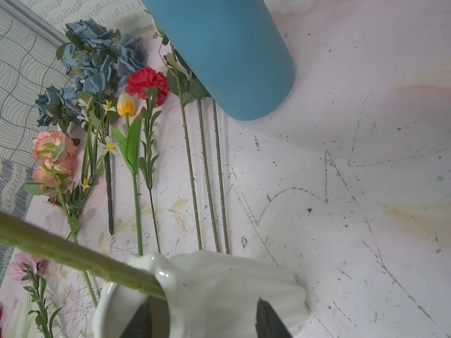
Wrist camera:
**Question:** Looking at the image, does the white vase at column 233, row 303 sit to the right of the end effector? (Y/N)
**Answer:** Y

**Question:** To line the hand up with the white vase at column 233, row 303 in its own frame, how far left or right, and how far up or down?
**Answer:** right: 0.016 metres / down: 0.025 metres

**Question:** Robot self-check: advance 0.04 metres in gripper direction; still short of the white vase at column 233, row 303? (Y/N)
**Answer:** N

